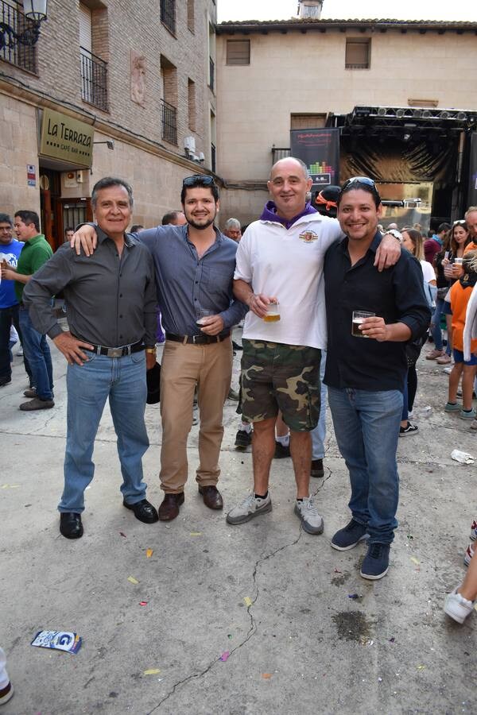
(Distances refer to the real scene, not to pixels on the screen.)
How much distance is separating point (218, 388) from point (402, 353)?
4.10 feet

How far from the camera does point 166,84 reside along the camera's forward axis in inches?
620

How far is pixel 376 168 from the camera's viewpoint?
63.0ft

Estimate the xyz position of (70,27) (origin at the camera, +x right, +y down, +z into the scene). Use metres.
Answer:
(-3.32, -6.51, 10.09)

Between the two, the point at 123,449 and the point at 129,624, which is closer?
the point at 129,624

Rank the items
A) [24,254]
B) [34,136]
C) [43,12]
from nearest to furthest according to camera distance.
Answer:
[24,254], [43,12], [34,136]

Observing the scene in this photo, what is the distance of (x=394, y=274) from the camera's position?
2.42 meters

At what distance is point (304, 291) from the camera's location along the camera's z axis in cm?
286

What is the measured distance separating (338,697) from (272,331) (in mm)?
1763

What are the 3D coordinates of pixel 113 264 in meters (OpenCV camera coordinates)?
(-0.71, -0.53, 2.90)

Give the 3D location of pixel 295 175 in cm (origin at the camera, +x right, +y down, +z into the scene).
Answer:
(31, -101, 283)

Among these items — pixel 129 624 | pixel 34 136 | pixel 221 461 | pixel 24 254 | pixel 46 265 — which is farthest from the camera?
pixel 34 136

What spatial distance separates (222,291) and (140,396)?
0.82 metres

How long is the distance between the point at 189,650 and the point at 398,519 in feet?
5.35

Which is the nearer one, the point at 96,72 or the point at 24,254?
the point at 24,254

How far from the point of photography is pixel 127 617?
2.36m

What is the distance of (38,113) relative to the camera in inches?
367

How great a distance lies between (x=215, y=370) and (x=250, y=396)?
333 mm

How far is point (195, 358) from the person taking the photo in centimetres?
317

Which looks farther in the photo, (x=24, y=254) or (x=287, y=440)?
(x=24, y=254)

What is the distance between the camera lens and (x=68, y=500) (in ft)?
10.0

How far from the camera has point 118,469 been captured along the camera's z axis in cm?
392

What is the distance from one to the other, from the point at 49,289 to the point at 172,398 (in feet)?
3.16
